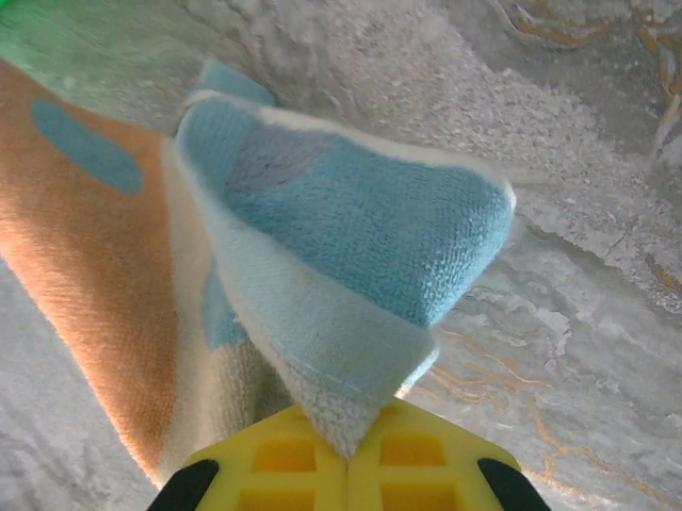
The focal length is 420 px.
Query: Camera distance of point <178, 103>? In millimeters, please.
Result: 248
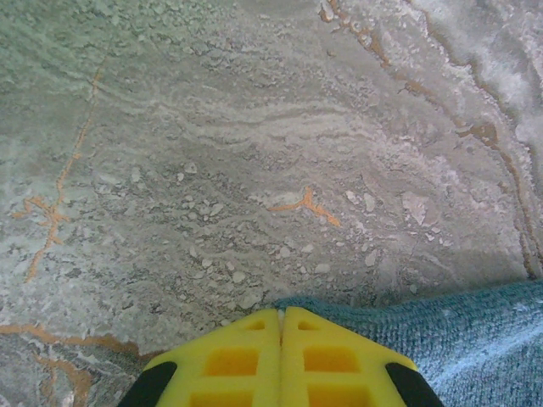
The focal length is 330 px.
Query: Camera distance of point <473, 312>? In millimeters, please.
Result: 98
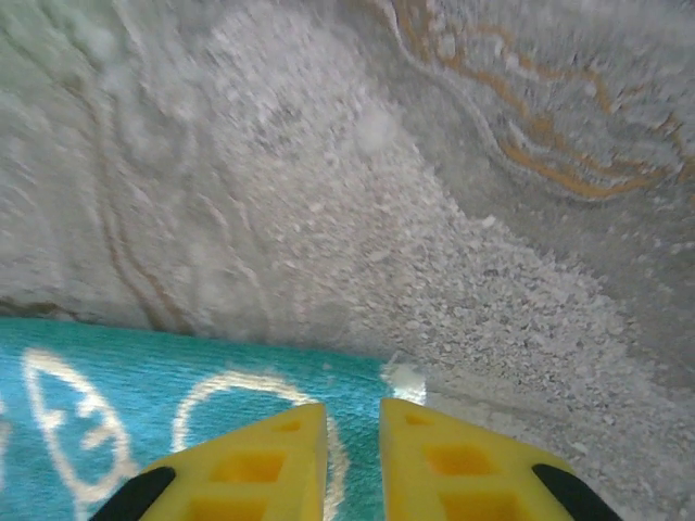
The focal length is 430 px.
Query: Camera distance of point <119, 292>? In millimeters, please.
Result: 140
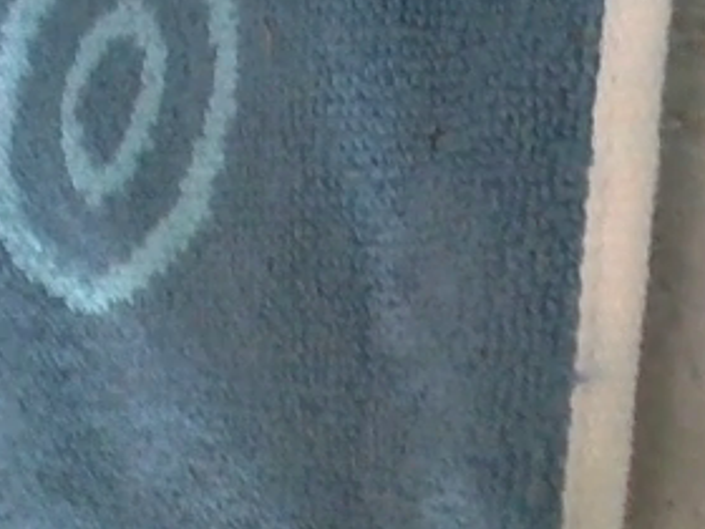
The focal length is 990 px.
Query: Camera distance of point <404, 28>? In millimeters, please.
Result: 110
